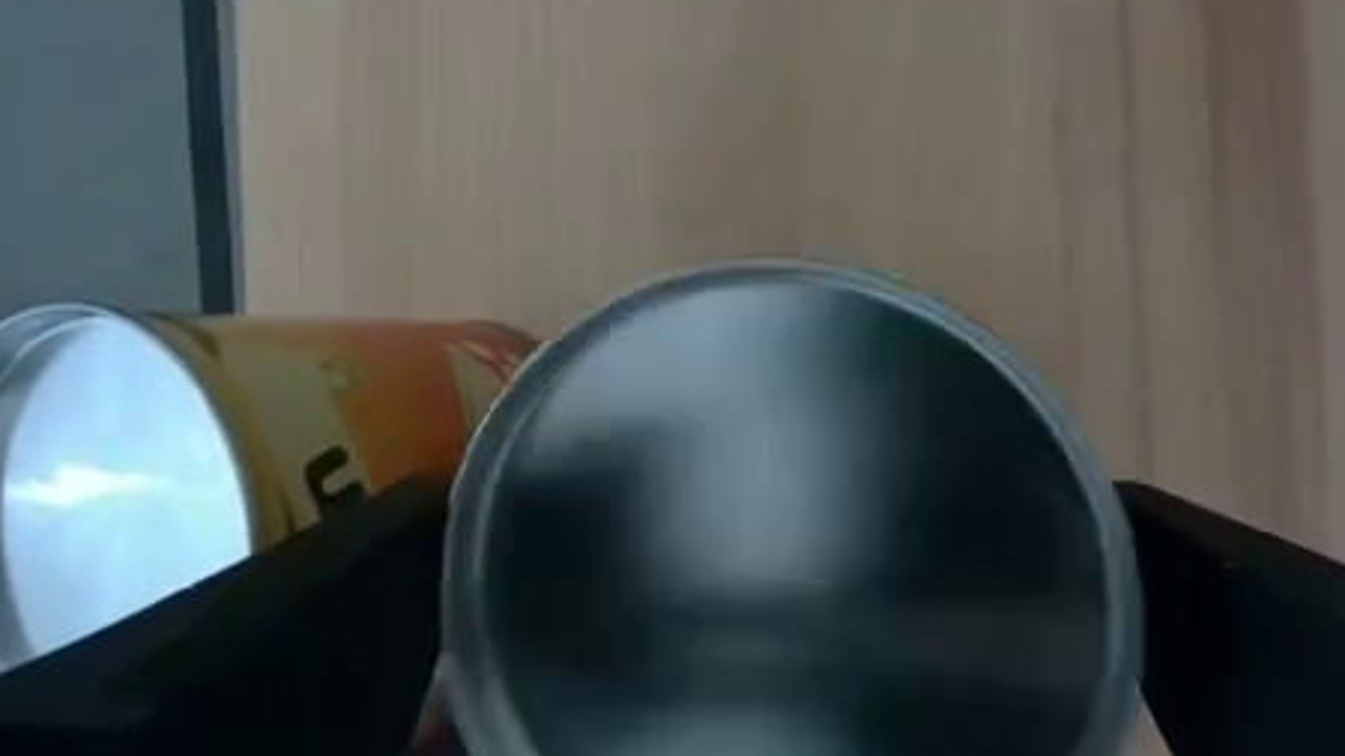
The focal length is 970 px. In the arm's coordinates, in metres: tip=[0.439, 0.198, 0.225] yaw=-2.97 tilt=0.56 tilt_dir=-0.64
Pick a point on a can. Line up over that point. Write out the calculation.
Can: at (138, 440)
Where the gripper would land: (800, 530)
Error right in the picture ≈ -0.080 m
Error up in the picture ≈ 0.010 m
Picture right, in the arm's axes = (cos(yaw), sin(yaw)) = (cos(-2.97), sin(-2.97)) = (-0.985, -0.171)
Picture up, in the arm's axes = (-sin(yaw), cos(yaw)) = (0.171, -0.985)
Move = error right * picture right + error up * picture up = -0.080 * (-0.985, -0.171) + 0.010 * (0.171, -0.985) = (0.081, 0.004) m
Target = tip + move = (0.439, 0.198) + (0.081, 0.004) = (0.520, 0.202) m
Distance to move = sqrt(0.081^2 + 0.004^2) = 0.081 m
Lined up already (within 0.02 m)? 0.081 >= 0.02, so no
